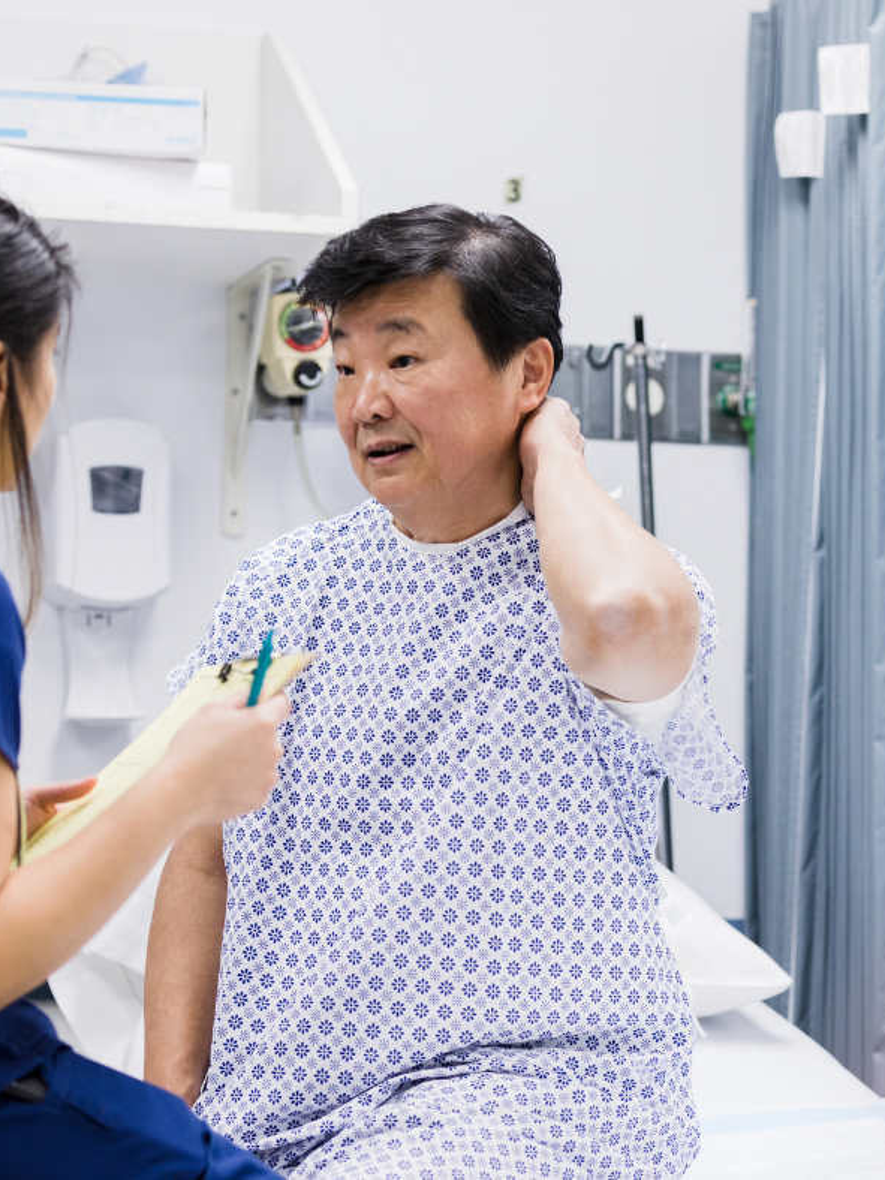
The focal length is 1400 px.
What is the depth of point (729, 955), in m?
2.074
